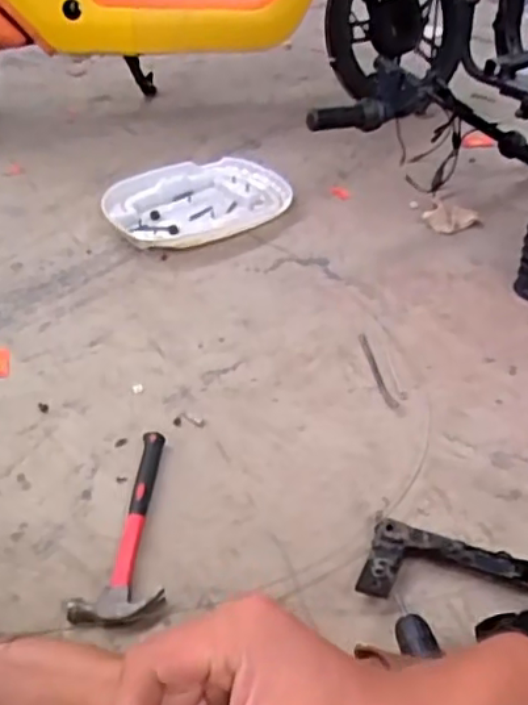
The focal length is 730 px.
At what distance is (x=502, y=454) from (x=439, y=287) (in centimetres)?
39.2

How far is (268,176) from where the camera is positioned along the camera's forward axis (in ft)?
4.957

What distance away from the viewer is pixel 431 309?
120.2 centimetres

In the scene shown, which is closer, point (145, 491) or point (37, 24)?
point (145, 491)

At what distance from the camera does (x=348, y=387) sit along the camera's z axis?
1.059m

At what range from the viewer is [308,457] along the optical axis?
93.9cm

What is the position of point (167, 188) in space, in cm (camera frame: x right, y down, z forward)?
(-19.0, -31.7, 143.7)

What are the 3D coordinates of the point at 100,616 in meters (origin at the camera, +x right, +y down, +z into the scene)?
(-0.172, 0.277, 0.751)

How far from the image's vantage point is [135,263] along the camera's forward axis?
4.250 ft

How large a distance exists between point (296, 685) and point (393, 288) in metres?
1.043

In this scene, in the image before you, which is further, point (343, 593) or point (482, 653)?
point (343, 593)

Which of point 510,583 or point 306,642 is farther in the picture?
point 510,583

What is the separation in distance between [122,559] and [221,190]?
0.879m

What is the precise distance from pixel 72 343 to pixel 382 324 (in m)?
0.487

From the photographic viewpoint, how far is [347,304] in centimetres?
121.7

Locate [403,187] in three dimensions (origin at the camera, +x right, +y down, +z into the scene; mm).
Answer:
(273, -322, 1472)

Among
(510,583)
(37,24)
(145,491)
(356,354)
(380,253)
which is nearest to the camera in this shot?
(510,583)

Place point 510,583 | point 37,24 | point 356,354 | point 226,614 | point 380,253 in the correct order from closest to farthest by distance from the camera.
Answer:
point 226,614
point 510,583
point 356,354
point 380,253
point 37,24

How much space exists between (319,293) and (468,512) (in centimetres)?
48.6

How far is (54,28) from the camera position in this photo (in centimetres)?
157.5

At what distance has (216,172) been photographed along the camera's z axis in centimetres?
151.0

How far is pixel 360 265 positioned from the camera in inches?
51.35

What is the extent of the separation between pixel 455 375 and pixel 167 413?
415 millimetres
